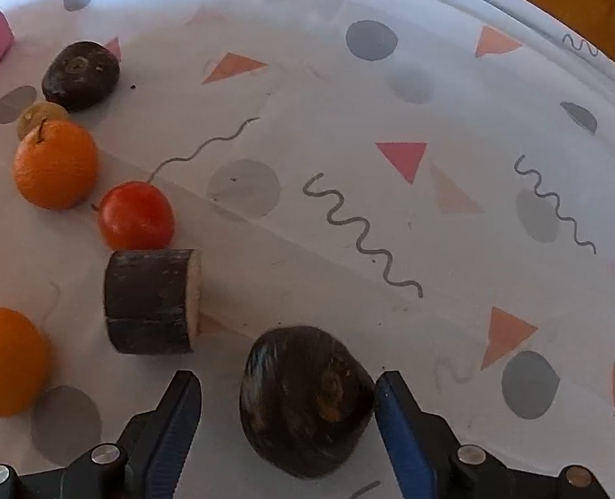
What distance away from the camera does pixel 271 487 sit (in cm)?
11.5

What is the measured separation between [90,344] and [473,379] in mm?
151

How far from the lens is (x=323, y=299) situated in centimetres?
14.8

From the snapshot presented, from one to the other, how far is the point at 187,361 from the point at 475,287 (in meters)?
0.122

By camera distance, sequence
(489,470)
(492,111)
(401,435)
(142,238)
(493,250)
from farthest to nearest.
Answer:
(492,111) > (493,250) > (142,238) > (401,435) > (489,470)

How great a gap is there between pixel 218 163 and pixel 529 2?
11.86 inches

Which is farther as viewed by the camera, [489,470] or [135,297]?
[135,297]

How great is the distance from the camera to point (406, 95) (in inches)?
7.88

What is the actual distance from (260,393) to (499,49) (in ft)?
0.732

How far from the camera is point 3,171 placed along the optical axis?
0.502 ft

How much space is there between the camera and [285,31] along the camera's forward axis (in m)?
0.211

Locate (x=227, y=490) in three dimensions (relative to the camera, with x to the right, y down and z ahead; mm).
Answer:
(-27, 82, 113)

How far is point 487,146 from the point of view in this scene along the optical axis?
193 millimetres

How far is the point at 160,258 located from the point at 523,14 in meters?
0.325

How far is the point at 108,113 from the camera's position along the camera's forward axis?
175 millimetres

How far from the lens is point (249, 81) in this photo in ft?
0.632

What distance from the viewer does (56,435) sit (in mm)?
110

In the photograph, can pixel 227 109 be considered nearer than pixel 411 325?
No

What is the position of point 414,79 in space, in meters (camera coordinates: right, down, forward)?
(0.062, -0.099, 0.204)

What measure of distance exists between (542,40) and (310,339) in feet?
0.933

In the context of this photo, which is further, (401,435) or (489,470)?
(401,435)

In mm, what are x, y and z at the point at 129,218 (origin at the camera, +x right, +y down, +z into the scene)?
(-64, -12, 131)

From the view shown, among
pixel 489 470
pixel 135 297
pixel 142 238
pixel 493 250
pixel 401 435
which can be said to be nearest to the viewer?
pixel 489 470
